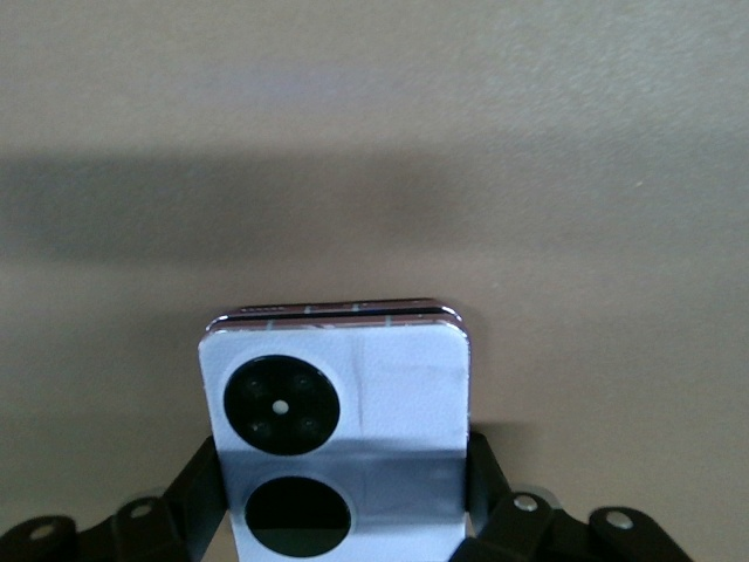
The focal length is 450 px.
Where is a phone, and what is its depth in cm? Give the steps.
Location: (336, 398)
Edge pixels: (213, 430), (468, 430)
Span in pixels = 468 - 213 = 255 px
True span ≈ 7.4 cm
Depth = focal length × true span / span in pixels = 450 × 7.4 / 255 = 13.1 cm
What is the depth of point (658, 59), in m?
0.11
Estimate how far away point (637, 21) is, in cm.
10.9
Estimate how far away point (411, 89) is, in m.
0.12
